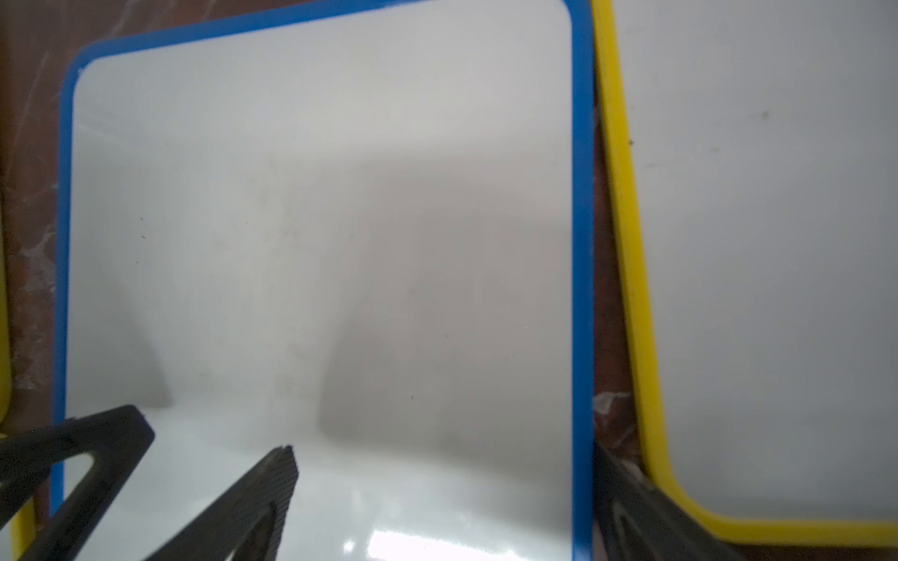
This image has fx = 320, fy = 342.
Q: How far away along the pointing direction is the blue-rimmed whiteboard at [325, 285] from the gripper fingertips? Measure in cm. Return JSON.
A: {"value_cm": 4.0}
Q: how far left right up down to get on the yellow-rimmed whiteboard at [753, 162]
Measure in cm. Return JSON. Use signs: + is left and down.
A: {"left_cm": -8.8, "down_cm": -7.6}
Q: For alignment with the blue-rimmed whiteboard at [325, 285], would you move the gripper left or right? Return JSON.
A: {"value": "left"}
Q: How much up-down offset separates the blue-rimmed whiteboard at [325, 285] from the TCP's approach line in the tool frame? Measure in cm. Return JSON. Use signs: + is down.
A: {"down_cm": -3.5}
